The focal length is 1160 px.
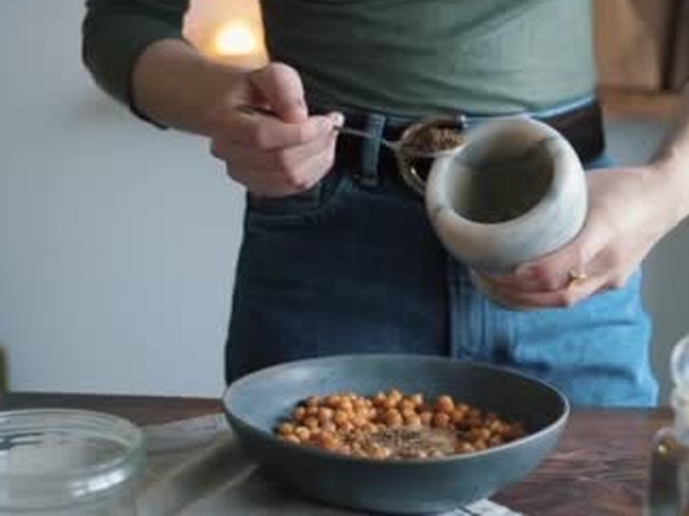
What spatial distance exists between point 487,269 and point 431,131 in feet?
0.68

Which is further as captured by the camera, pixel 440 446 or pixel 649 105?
pixel 649 105

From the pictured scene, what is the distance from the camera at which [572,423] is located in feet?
3.40

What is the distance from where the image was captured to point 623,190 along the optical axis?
36.6 inches

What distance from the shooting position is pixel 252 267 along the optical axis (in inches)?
45.5

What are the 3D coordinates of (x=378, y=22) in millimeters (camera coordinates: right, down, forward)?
(32, -222, 1094)

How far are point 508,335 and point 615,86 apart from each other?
136 centimetres

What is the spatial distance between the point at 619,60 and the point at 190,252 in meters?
1.04

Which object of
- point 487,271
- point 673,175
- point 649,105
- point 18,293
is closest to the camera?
point 487,271

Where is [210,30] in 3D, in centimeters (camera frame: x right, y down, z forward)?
(-28, -47, 245)

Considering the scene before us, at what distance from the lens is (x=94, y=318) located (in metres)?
2.70

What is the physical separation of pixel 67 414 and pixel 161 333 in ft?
5.95

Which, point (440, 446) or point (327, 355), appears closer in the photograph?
point (440, 446)

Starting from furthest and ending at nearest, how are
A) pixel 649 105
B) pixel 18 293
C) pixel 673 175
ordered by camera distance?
pixel 18 293 → pixel 649 105 → pixel 673 175

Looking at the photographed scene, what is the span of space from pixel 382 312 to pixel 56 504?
421 mm

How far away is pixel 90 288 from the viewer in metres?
2.69

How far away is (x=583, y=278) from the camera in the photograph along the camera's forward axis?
0.89 m

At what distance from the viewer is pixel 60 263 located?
268 centimetres

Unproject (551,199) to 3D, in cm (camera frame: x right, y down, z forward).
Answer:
(14, -4, 75)

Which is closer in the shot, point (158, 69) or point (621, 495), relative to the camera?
point (621, 495)

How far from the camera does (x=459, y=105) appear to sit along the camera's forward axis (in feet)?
3.59

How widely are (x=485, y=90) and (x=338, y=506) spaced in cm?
45

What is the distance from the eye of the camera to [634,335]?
1149mm
